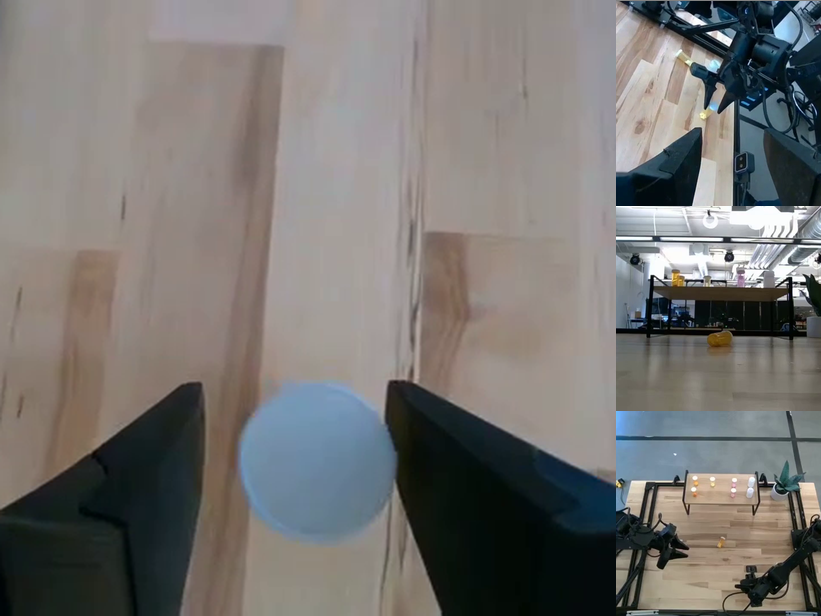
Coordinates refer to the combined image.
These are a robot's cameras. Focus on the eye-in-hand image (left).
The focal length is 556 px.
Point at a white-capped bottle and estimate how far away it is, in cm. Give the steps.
Location: (317, 461)
Edge pixels: (238, 462), (396, 462)
Size in pixels = 396 - 238 = 158 px
True size ≈ 2.7 cm
Distance from the camera = focal length × true size / size in pixels = 556 × 2.7 / 158 = 9.5 cm
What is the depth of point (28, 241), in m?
0.165
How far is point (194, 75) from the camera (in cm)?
17.1
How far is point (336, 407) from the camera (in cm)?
9.7
